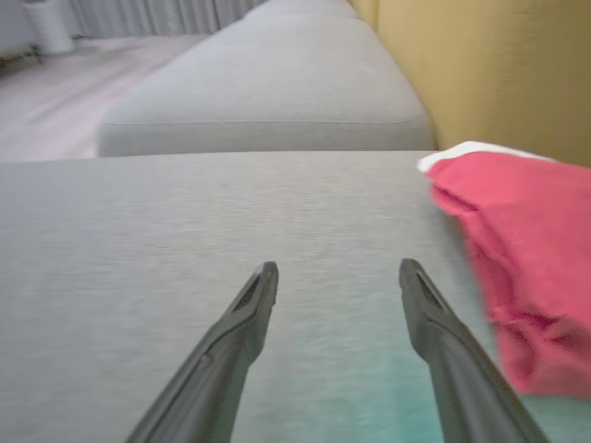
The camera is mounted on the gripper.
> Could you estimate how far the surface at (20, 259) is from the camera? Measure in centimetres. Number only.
19.2
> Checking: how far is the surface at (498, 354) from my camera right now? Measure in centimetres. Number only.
12.4
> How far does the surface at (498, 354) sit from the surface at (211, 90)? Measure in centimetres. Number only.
55.3
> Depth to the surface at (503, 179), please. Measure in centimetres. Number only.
15.9
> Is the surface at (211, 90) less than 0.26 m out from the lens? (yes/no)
no
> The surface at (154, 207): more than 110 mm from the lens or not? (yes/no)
yes
